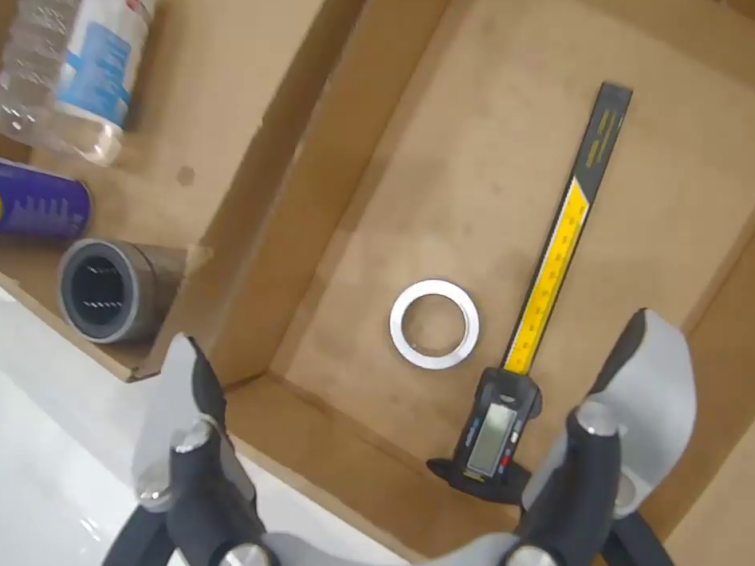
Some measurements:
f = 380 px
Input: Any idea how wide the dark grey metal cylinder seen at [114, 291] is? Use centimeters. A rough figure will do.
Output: 6 centimeters.
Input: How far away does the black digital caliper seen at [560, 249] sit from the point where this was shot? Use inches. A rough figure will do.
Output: 8 inches.
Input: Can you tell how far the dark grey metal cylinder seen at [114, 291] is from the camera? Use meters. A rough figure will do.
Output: 0.19 meters.
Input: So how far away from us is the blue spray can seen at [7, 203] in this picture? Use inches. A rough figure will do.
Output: 8 inches.
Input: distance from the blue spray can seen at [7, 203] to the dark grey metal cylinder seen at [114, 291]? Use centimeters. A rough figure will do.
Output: 9 centimeters.
